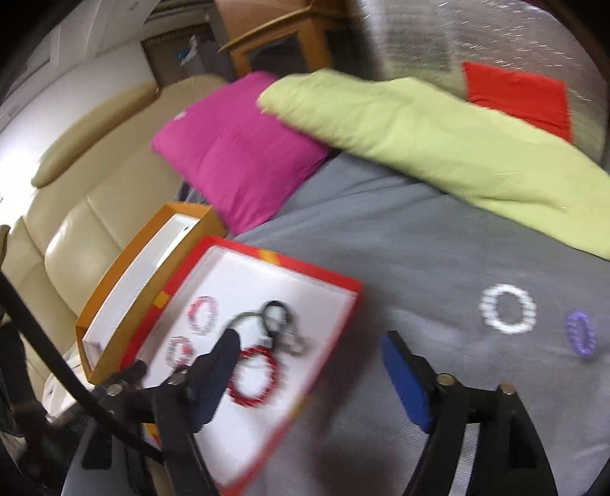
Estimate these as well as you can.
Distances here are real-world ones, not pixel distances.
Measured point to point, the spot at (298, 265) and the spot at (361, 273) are 7 cm apart.
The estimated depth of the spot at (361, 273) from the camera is 26 cm.
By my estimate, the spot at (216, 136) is 36 cm from the camera.
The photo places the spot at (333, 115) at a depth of 30 cm.
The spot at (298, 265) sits 25 cm from the camera.
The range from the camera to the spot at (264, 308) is 25 cm.
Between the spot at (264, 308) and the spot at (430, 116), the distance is 35 cm.
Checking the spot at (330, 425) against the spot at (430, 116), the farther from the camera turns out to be the spot at (430, 116).
